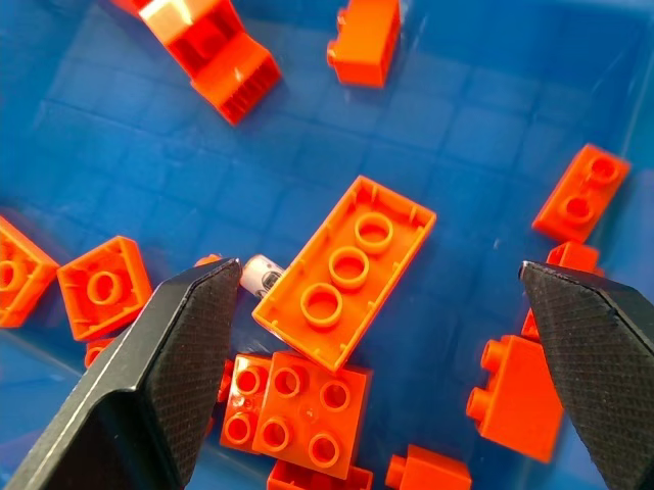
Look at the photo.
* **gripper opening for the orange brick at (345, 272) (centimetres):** 3.1
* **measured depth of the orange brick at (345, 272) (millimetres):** 133
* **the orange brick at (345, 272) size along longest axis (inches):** 2.4
